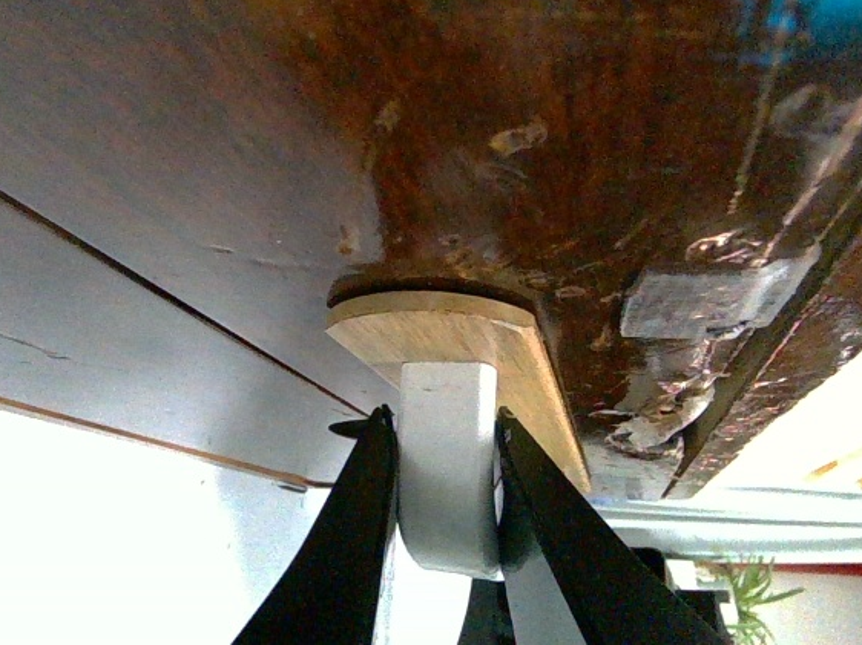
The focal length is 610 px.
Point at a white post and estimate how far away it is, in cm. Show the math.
Position in the image: (447, 461)
Edges: (448, 362), (448, 572)
Span in pixels = 572 - 362 = 210 px
Physical span: about 3.0 cm
Distance = focal length * physical span / span in pixels = 610 * 3.0 / 210 = 8.7 cm
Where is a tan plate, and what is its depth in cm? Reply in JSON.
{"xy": [460, 339], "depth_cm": 8.1}
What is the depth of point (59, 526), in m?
0.203
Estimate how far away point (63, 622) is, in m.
0.201
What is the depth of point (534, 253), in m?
0.067
